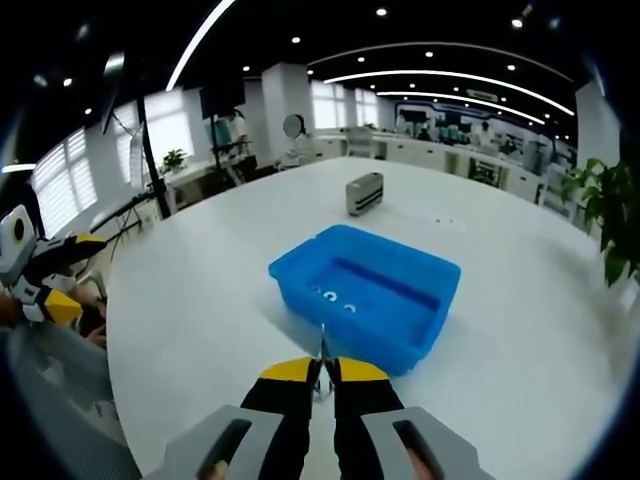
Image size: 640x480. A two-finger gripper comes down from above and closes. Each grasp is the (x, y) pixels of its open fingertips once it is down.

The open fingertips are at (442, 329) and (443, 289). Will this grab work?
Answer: No

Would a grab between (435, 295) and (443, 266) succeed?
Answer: No

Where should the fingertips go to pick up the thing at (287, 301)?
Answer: [[417, 312], [455, 335]]

